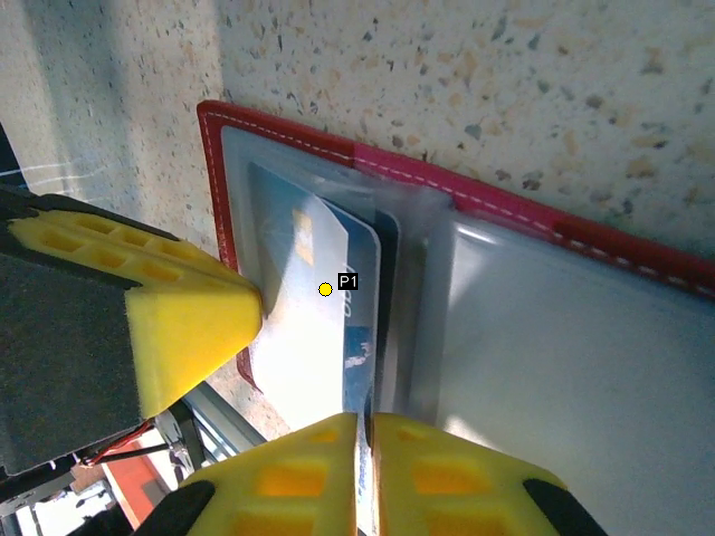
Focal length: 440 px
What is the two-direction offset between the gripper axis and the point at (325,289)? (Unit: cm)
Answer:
left: 1 and up: 2
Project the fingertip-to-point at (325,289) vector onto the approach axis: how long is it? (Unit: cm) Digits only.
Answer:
2
